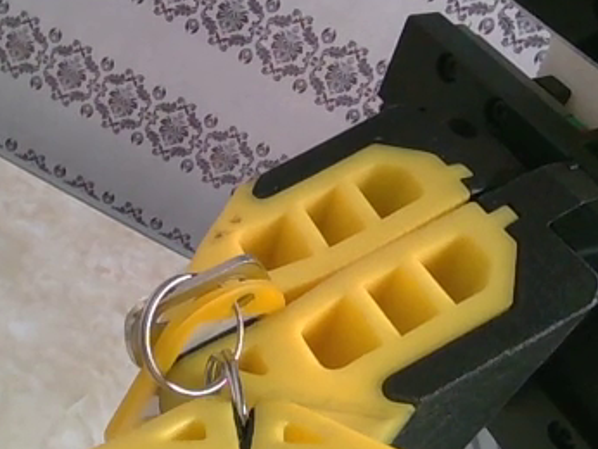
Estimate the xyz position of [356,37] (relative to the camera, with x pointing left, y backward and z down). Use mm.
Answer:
(-54, -634, -176)

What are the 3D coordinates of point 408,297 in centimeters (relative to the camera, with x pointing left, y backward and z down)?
(-1.8, -11.6, 1.2)

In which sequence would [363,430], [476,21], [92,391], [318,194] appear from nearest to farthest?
1. [363,430]
2. [318,194]
3. [92,391]
4. [476,21]

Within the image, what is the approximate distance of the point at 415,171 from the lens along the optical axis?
12.7 centimetres

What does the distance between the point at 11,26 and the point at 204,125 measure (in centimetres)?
22.0

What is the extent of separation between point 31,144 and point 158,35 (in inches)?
7.44

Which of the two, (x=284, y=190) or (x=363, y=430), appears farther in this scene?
(x=284, y=190)

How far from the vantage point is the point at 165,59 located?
2.157 ft

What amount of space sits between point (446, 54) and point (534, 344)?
0.219 ft

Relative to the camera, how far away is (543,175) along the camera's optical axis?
0.124 metres

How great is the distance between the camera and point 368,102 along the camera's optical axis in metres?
0.661

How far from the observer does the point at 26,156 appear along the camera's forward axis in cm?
71.4

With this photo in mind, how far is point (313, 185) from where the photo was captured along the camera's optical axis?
0.127m

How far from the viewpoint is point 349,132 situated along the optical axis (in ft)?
0.438

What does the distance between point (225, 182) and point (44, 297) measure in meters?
0.258

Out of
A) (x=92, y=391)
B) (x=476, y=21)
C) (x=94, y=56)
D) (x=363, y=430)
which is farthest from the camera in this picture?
(x=94, y=56)

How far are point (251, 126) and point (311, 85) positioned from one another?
0.074 meters

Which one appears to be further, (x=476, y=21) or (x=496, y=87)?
(x=476, y=21)

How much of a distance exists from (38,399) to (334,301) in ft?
1.217

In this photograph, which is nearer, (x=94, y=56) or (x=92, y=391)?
(x=92, y=391)

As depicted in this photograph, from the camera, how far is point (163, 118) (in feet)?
2.243

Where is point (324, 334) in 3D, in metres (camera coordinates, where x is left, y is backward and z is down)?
(-0.004, -0.116, 0.018)

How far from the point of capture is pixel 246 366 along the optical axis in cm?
11.0
